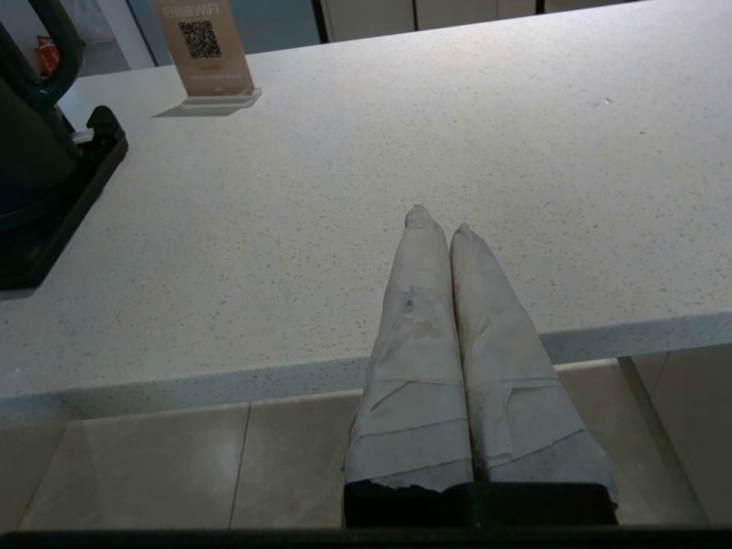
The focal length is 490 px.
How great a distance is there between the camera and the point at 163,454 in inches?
51.44

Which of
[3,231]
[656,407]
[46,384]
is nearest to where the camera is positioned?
[46,384]

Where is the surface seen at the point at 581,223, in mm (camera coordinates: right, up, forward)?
(174, 41, 379)

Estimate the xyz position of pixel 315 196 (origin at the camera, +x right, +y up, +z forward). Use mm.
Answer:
(-46, 73, 463)

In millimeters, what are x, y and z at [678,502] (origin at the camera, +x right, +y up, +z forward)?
(715, -524, 1048)

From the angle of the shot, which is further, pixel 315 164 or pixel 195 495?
pixel 195 495

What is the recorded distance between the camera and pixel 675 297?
0.315 metres

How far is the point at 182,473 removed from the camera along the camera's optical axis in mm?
1264

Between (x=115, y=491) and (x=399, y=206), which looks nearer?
(x=399, y=206)

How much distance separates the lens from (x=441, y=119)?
0.518 m

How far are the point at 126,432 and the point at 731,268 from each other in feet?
4.735

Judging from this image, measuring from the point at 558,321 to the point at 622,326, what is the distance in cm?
4.2

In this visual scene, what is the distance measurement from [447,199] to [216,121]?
323 mm

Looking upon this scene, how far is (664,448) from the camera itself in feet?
3.695

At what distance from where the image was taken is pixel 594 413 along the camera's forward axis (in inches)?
47.47

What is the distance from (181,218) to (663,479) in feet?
3.920

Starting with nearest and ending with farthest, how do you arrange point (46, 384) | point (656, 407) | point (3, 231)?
1. point (46, 384)
2. point (3, 231)
3. point (656, 407)

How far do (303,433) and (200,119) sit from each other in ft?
2.978

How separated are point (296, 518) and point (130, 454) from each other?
493 mm

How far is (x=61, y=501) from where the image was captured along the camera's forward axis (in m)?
1.264

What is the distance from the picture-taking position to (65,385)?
35.5 cm

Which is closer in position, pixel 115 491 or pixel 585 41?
pixel 585 41

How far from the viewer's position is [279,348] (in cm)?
34.4
